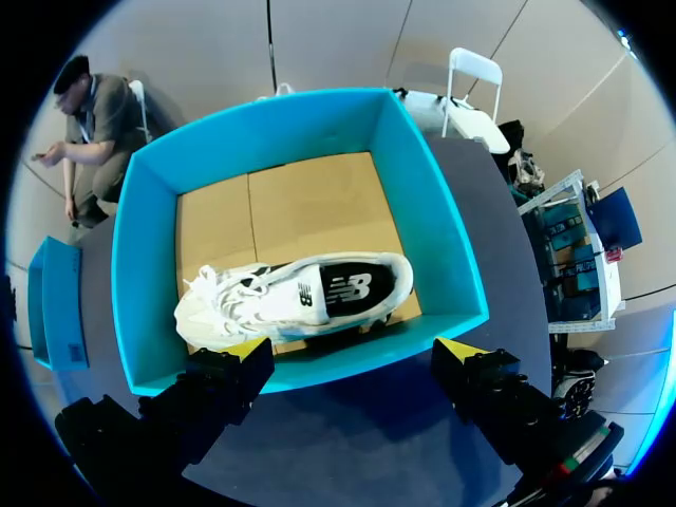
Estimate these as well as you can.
<question>relative to the shoebox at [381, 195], is the tongue down or up in the photo</question>
<answer>down</answer>
<question>If the shoe at [320, 295] had to go to where the shoebox at [381, 195] is, what would the move be in the camera's left/right, up/down and forward/back directions? In centimetres, please. No need to be exact.</question>
<answer>7 cm to the right / 13 cm up / 15 cm forward</answer>
<question>The tongue stays put; to reach it, must the shoebox move farther from the camera or closer to it?</question>
<answer>closer</answer>
<question>Is the shoe too wide for the jaws at an opening of 4.9 cm? Return a boolean.</question>
<answer>true</answer>
